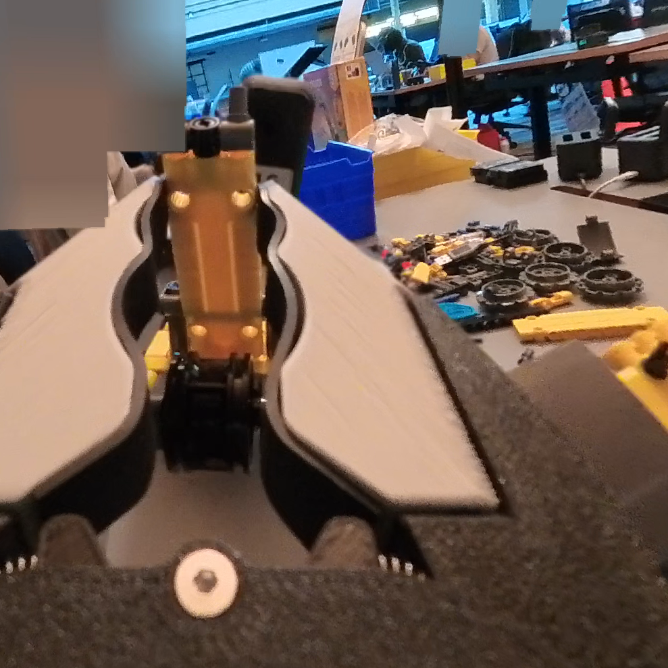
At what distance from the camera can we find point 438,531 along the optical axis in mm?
69

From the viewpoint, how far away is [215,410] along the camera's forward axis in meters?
0.14

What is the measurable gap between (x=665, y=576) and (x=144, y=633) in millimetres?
111

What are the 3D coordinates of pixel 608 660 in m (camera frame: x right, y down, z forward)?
(0.023, 0.029, 0.063)

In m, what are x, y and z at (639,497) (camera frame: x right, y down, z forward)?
(0.056, 0.029, 0.129)

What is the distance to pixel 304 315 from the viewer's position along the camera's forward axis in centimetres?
9.2

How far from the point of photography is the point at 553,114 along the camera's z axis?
4307mm

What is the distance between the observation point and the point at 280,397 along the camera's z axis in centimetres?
7.9

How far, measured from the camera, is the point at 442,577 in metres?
0.07

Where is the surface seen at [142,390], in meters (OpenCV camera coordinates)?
(-0.027, 0.008, 0.075)

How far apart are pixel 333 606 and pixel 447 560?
1.6cm

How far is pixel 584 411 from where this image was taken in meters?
0.14

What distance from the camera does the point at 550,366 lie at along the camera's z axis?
14.0 centimetres

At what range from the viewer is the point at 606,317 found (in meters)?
0.41
